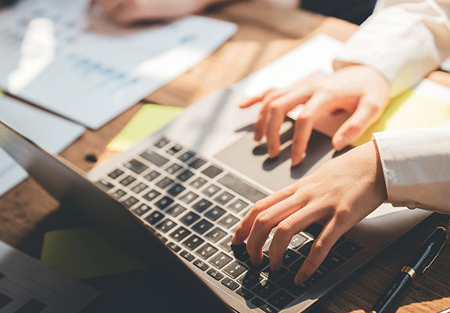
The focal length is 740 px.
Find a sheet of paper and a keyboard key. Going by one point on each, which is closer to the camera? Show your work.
Sheet of paper: at (293, 66), depth ≈ 98.9 cm
Keyboard key: at (242, 188), depth ≈ 78.5 cm
Comparison: 78.5 < 98.9
Closer: keyboard key
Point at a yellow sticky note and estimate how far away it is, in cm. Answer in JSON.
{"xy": [86, 253], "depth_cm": 75.6}
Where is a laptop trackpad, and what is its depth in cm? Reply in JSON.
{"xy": [279, 166], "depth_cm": 80.8}
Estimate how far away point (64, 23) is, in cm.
117.5
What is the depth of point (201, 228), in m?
0.75
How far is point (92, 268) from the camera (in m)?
0.74
